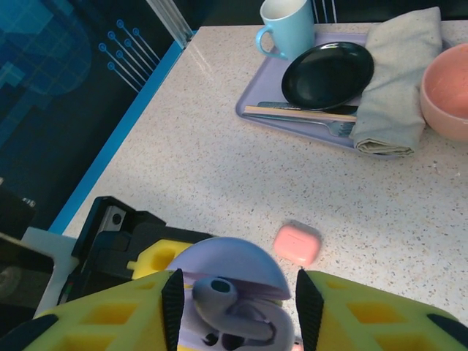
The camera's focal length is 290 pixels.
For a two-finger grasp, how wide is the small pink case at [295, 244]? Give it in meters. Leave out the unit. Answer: 0.057
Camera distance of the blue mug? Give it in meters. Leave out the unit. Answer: 0.460
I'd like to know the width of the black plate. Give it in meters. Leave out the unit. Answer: 0.150
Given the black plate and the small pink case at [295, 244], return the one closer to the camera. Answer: small pink case
